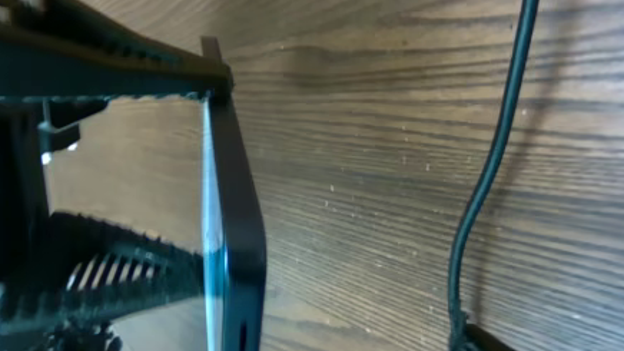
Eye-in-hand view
The range from the camera to the surface at (132, 13) is 16.8 in.
Given the surface at (511, 2) and the surface at (375, 272), the farther one from the lens is the surface at (375, 272).
From where the picture was taken, the surface at (379, 52) is about 8.7 in away.
